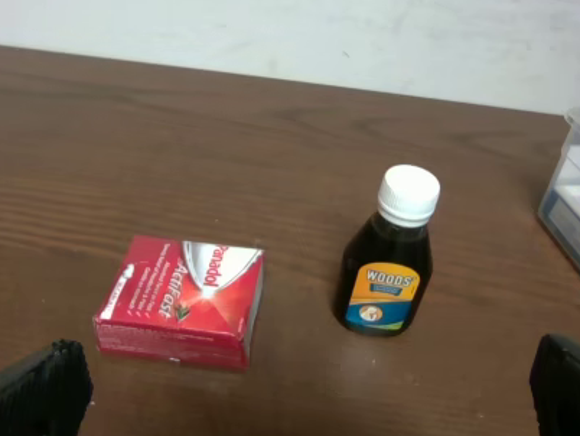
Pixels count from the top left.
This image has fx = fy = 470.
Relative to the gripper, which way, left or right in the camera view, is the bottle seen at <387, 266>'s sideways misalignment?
right

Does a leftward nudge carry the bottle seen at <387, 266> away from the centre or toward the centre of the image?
toward the centre

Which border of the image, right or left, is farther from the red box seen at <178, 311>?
right

